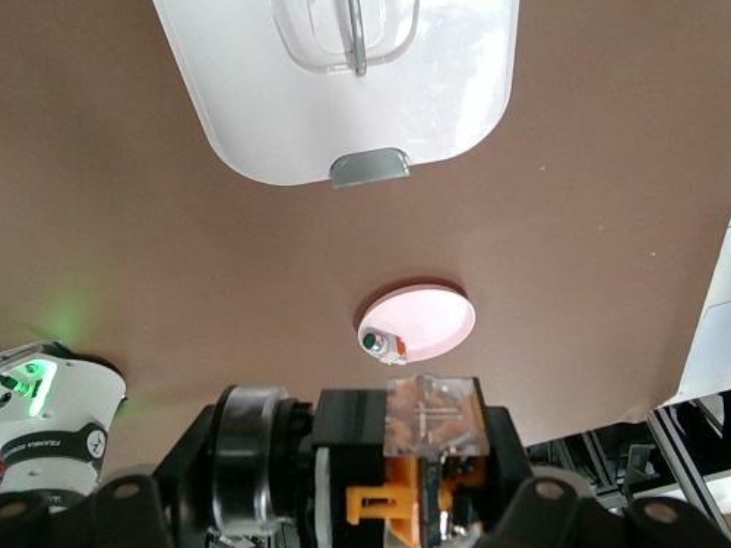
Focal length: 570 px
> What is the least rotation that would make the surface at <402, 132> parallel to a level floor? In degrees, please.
Roughly 3°.
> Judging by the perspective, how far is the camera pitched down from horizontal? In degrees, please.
Roughly 40°.
